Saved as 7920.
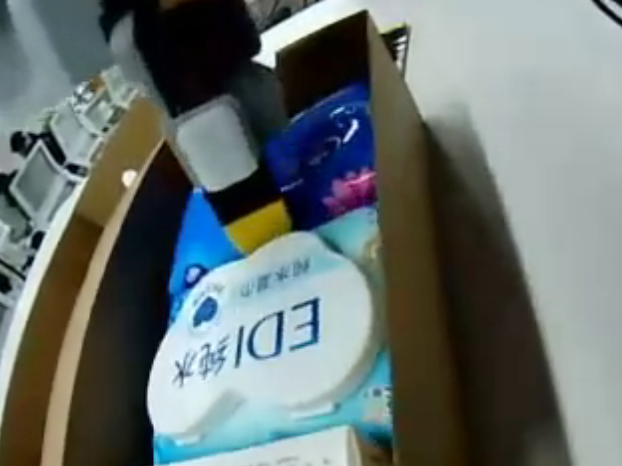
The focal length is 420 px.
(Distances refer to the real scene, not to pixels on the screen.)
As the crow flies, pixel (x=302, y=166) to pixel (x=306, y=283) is 7.9 centimetres.
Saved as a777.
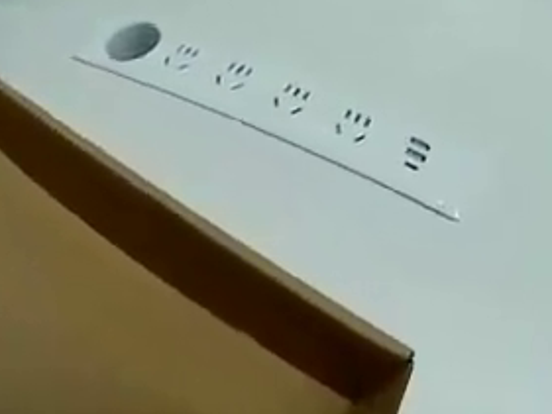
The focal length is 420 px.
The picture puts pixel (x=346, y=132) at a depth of 24.8 centimetres.
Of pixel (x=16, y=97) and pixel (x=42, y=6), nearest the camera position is pixel (x=16, y=97).
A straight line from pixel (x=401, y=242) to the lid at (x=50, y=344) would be 17.9 centimetres long.
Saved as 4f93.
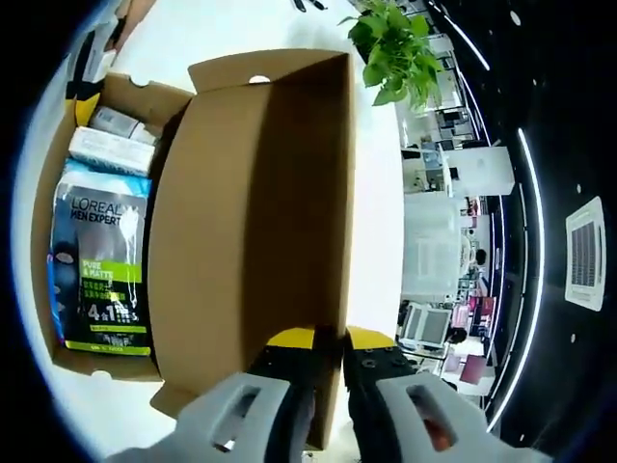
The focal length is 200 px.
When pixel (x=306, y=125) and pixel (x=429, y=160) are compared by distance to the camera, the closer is pixel (x=306, y=125).
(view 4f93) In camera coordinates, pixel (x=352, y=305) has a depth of 51.8 centimetres.
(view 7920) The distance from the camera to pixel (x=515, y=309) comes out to 16.3 centimetres.
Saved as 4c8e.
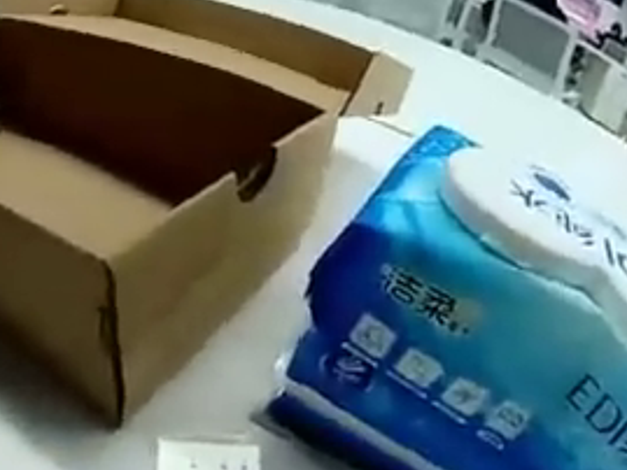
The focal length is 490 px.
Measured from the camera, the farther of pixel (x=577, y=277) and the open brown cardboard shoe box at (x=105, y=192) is the open brown cardboard shoe box at (x=105, y=192).
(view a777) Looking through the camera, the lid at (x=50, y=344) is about 12.6 centimetres away.
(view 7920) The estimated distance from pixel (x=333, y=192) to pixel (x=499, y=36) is 24.4 centimetres.
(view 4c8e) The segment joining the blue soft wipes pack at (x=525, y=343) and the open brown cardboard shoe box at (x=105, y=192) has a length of 25.8 centimetres.
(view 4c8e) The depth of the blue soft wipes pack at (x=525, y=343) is 13.3 centimetres.
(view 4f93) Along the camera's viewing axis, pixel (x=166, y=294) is 12.8 centimetres out.
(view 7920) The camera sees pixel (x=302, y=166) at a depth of 20.7 centimetres.
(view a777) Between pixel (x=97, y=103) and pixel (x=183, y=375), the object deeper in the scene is pixel (x=97, y=103).
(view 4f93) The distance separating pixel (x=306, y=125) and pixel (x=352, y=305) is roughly 46.9 centimetres.
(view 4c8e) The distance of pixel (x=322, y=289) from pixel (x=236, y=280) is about 7.6 centimetres.
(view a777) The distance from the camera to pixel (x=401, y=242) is 21.9 centimetres.
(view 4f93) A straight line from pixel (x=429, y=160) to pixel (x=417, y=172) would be 42.9 centimetres long.
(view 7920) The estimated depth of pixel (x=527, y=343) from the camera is 15.1 centimetres.
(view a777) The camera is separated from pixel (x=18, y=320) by 12.8 centimetres.
